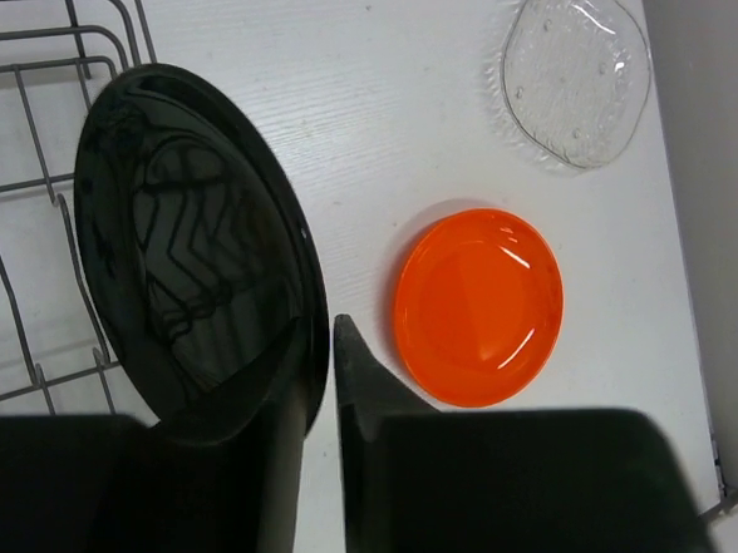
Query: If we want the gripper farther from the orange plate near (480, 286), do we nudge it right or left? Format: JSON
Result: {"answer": "left"}
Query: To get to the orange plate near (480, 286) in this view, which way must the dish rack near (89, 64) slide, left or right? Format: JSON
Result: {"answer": "right"}
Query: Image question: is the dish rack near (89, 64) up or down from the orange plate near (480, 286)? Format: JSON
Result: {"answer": "up"}
